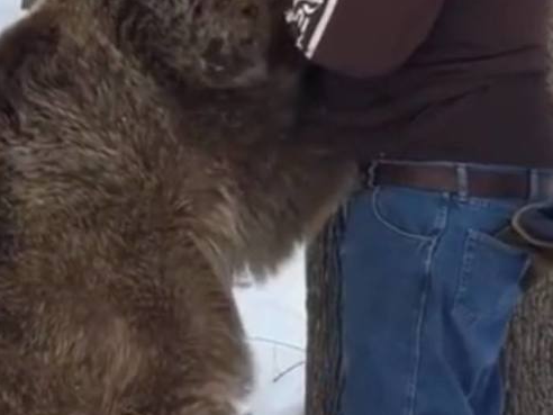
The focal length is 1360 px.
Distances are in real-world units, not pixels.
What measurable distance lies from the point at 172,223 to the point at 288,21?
48 centimetres

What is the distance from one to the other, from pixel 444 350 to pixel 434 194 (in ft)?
1.13

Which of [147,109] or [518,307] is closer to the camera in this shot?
[147,109]

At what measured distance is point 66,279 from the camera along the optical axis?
8.42ft

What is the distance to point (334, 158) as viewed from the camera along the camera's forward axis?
293 centimetres

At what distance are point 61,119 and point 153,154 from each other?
20cm

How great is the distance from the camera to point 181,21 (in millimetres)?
2698

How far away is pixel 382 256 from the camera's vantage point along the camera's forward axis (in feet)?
9.48

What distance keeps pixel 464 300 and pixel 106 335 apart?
785 mm

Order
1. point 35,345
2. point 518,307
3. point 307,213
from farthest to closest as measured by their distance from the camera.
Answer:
1. point 518,307
2. point 307,213
3. point 35,345

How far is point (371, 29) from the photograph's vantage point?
2.61m

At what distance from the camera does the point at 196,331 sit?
8.83 feet

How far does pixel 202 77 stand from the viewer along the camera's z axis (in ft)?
8.98

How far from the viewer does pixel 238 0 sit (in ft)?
9.07

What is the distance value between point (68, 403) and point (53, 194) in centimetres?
40

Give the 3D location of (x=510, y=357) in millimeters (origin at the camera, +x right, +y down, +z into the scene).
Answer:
(671, 427, 3953)

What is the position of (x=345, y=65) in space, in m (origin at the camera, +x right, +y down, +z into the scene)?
(0.13, -0.28, 2.63)

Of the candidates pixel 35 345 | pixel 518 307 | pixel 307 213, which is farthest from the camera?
pixel 518 307

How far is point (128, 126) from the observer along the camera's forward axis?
8.79 ft

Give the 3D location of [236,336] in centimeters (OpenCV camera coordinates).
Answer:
(-8, 26, 279)

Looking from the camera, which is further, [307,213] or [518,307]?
[518,307]

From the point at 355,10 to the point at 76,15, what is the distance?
1.87 feet
